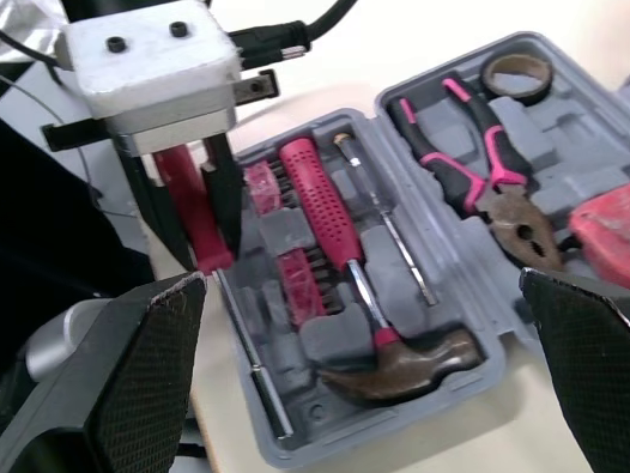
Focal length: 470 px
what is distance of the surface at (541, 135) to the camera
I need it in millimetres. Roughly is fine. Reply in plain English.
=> The camera is 266 mm from the surface at (541, 135).
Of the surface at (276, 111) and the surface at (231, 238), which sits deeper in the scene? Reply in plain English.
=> I think the surface at (276, 111).
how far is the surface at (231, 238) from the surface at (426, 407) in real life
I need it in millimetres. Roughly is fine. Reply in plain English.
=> Around 120 mm.
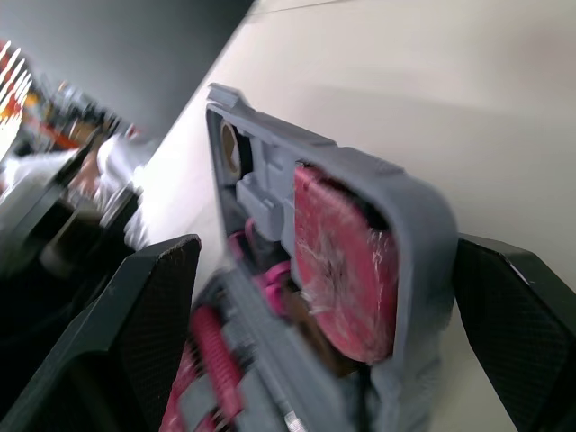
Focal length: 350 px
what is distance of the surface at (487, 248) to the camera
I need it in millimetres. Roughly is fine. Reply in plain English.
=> The camera is 75 mm from the surface at (487, 248).
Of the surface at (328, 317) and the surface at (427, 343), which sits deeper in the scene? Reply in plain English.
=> I think the surface at (328, 317).
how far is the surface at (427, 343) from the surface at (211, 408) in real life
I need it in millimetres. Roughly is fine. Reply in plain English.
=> Around 181 mm.
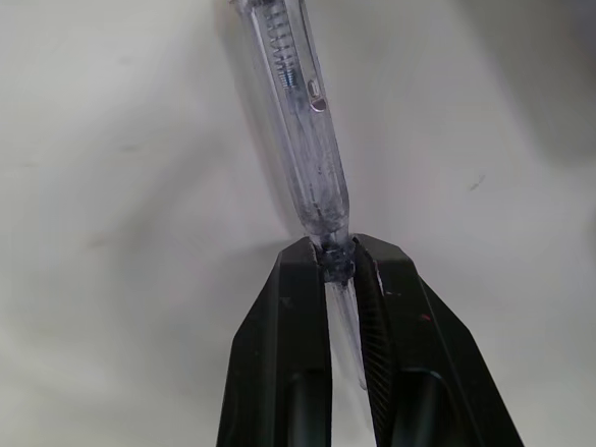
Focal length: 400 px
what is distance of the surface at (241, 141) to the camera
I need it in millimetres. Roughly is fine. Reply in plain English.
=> The camera is 91 mm from the surface at (241, 141).
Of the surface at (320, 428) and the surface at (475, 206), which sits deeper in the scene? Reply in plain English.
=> I think the surface at (475, 206).
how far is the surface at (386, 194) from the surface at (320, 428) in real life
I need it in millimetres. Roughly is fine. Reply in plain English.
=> Around 56 mm.
